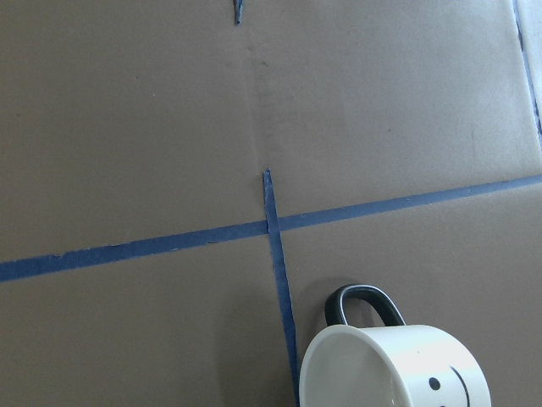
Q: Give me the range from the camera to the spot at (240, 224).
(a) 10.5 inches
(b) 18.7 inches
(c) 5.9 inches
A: a
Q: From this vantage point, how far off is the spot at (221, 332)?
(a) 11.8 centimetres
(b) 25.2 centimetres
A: b
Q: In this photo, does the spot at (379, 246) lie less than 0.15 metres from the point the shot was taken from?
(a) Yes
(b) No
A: b
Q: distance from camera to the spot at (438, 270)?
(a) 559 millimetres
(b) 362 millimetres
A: b
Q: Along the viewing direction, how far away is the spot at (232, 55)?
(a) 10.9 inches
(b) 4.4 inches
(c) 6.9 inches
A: a
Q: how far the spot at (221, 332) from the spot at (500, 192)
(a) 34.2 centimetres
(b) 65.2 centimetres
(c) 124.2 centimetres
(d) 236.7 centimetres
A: a
